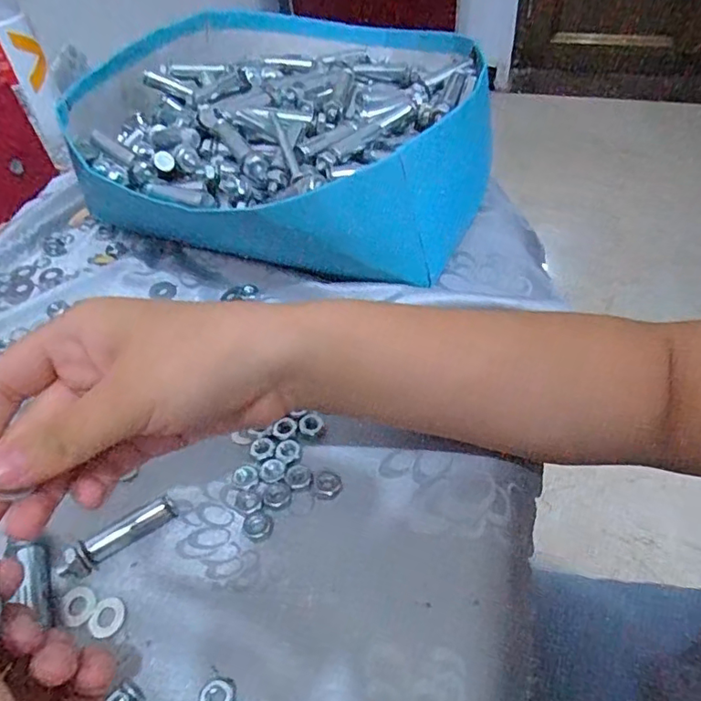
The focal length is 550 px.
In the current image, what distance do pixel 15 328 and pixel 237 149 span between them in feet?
0.611

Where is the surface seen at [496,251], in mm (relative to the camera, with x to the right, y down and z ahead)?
(108, -72, 403)

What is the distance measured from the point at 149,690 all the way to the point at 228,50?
0.491m

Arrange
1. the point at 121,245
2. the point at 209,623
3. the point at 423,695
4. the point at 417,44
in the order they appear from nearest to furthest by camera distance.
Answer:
the point at 423,695
the point at 209,623
the point at 121,245
the point at 417,44

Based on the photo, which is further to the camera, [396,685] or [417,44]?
[417,44]

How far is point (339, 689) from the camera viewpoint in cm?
21.2

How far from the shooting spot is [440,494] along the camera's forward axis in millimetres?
269

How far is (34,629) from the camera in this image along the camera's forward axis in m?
0.174

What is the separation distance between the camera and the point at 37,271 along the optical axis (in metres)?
0.418

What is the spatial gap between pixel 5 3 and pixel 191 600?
516 mm

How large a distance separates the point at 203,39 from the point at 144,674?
1.586 feet

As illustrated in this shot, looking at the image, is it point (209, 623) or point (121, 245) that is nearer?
point (209, 623)

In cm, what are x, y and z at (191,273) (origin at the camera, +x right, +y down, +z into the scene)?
(-11.2, -5.4, 40.0)

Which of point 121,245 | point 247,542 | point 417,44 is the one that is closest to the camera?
point 247,542

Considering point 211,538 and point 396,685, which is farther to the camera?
point 211,538

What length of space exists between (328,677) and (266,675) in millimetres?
26

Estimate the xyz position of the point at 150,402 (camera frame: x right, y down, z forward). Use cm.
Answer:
(-7.2, 2.0, 20.1)

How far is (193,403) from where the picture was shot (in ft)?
0.677

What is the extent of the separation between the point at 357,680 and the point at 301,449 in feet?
0.377

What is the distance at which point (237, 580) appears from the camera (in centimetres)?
24.7

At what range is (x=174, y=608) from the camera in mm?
240

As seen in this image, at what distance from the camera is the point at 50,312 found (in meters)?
0.378

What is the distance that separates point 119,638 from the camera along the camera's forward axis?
0.761ft
